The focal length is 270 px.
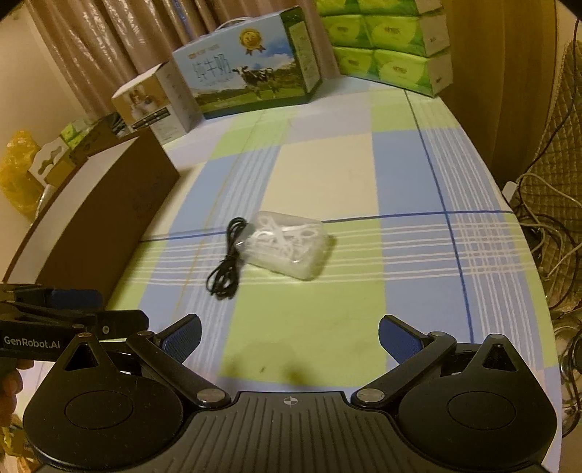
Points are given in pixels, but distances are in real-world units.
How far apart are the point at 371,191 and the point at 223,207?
200 mm

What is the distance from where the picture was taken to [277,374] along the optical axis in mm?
219

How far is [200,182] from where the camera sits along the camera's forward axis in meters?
0.430

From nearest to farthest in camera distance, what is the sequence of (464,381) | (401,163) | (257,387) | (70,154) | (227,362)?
(464,381) → (257,387) → (227,362) → (401,163) → (70,154)

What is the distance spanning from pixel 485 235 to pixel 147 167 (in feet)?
1.572

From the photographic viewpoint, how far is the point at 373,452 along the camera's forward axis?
4.0 cm

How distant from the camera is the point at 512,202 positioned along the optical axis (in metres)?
0.487

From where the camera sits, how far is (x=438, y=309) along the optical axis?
20.9cm

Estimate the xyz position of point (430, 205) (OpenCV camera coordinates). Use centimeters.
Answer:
(15.7, -5.3, 27.3)

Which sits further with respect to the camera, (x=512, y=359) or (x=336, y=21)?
(x=336, y=21)

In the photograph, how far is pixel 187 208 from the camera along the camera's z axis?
1.312 feet

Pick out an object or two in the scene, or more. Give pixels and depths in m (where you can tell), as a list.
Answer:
- case [287,247]: 0.271 m
- cable [227,263]

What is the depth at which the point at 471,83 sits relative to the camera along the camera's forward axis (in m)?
0.473

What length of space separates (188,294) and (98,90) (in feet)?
6.435

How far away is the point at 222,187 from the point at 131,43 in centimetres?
148.9

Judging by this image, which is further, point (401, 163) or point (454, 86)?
point (454, 86)

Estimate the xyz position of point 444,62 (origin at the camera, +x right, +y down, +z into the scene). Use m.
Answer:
(0.291, -0.356, 0.357)

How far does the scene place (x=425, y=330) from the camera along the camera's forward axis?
0.666 feet
